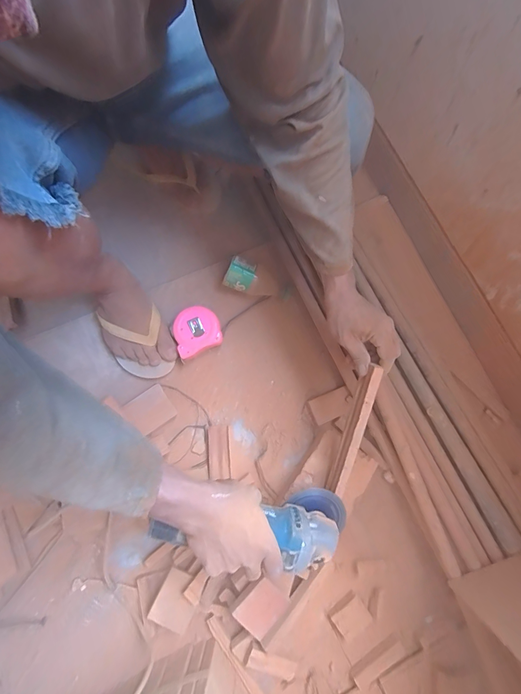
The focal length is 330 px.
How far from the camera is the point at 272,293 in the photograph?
0.63 m

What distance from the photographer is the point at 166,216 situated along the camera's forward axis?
0.67m

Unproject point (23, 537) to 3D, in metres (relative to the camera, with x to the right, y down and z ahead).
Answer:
(-0.382, 0.308, 0.527)

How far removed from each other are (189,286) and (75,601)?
0.56 m

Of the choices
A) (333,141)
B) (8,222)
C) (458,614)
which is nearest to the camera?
(8,222)

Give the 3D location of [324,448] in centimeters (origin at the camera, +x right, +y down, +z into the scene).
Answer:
(10.5, 16.6, 53.3)

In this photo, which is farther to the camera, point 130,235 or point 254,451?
point 130,235

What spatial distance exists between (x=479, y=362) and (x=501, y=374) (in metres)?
0.04

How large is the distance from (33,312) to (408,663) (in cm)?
84.4

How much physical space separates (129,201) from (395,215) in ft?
1.80

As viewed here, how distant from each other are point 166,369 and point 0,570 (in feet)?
1.27

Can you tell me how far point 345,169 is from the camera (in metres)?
0.38

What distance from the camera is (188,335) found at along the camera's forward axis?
57.7 cm

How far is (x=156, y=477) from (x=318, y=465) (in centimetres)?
28.4

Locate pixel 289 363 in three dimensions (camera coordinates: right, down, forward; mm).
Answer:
(54, 31, 609)

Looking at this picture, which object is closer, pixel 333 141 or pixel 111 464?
pixel 111 464

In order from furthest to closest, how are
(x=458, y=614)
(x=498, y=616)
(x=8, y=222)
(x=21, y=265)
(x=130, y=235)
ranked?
(x=130, y=235), (x=458, y=614), (x=498, y=616), (x=21, y=265), (x=8, y=222)

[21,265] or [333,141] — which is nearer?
[21,265]

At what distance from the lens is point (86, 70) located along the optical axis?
24.0 cm

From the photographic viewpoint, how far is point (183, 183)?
2.123 ft

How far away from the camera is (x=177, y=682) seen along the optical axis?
0.45 m

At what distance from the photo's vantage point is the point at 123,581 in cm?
52.8

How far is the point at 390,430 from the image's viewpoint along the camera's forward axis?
531 mm
